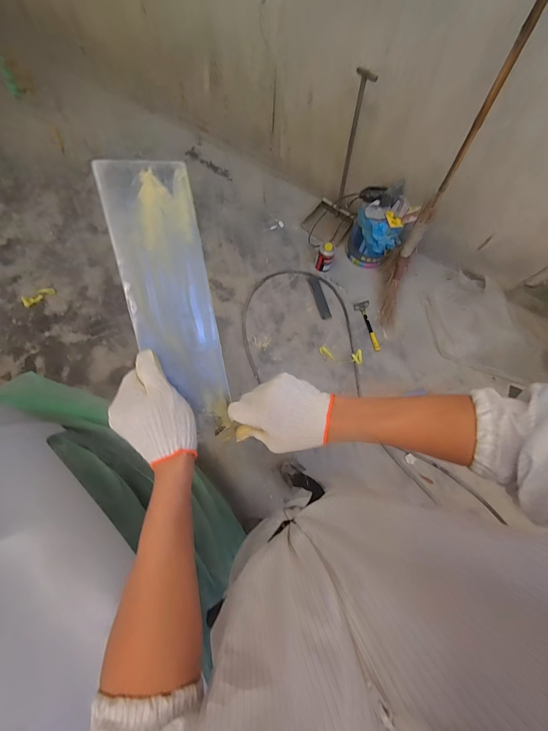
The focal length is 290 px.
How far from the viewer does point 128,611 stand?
275 millimetres

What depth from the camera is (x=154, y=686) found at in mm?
244

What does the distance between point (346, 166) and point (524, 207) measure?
89.3cm

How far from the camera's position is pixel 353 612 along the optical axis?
23.1 cm

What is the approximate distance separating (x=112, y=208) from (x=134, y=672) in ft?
1.439

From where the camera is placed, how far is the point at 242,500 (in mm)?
1314

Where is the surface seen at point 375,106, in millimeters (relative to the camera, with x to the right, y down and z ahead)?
(481, -1223, 1395)

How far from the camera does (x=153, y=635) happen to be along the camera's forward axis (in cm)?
26.1

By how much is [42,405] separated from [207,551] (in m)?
0.646

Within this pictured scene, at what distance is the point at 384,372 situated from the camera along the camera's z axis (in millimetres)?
1646

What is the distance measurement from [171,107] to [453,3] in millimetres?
1893

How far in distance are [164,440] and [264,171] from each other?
7.213 ft

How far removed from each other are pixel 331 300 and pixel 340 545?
60.07 inches

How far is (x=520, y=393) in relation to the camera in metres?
1.573

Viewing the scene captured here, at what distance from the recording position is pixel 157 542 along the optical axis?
0.292m

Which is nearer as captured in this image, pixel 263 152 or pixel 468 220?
pixel 468 220

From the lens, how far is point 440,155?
4.546 ft

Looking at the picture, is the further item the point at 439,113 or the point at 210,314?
the point at 439,113

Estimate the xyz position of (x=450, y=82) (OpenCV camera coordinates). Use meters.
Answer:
(0.702, -1.124, 1.172)

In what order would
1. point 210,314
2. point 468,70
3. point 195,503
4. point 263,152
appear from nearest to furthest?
point 210,314 < point 195,503 < point 468,70 < point 263,152

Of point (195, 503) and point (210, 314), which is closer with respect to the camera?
point (210, 314)

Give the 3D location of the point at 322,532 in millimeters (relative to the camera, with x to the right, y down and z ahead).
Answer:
(58, 199, 352)

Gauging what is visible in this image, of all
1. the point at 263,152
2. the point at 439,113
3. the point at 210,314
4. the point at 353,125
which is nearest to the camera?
the point at 210,314
